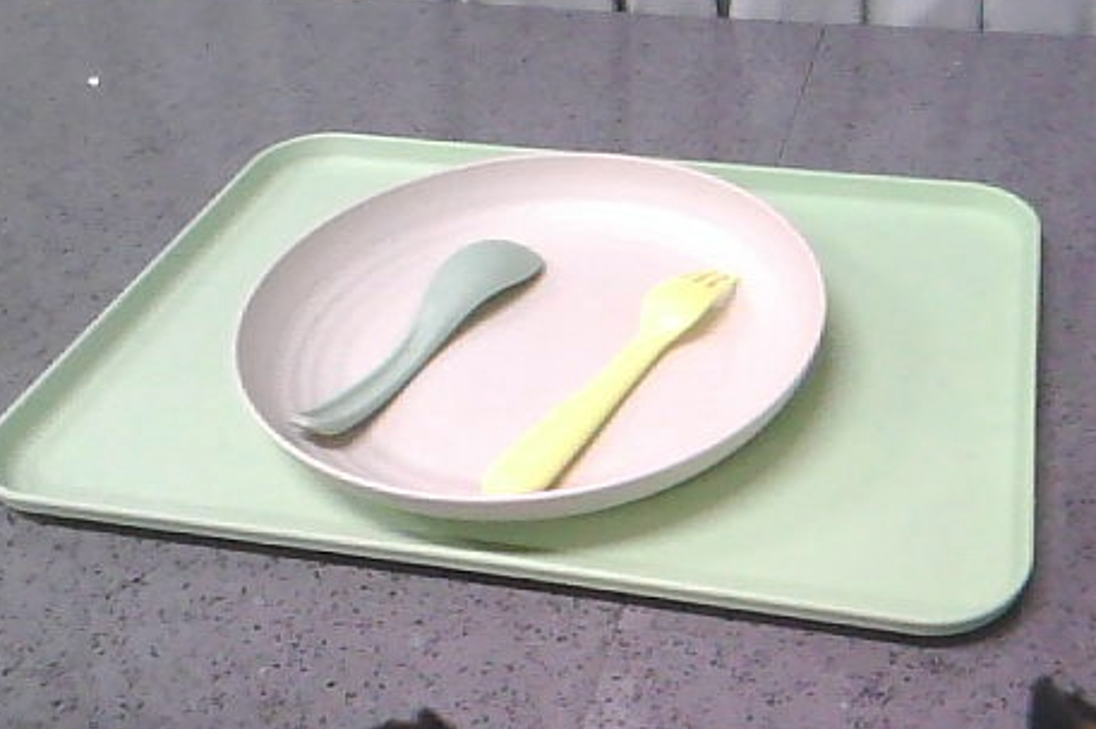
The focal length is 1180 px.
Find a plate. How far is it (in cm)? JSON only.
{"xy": [617, 226], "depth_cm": 52.8}
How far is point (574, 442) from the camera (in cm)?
43.1
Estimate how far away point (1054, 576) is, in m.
0.390
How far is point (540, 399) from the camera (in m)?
0.455
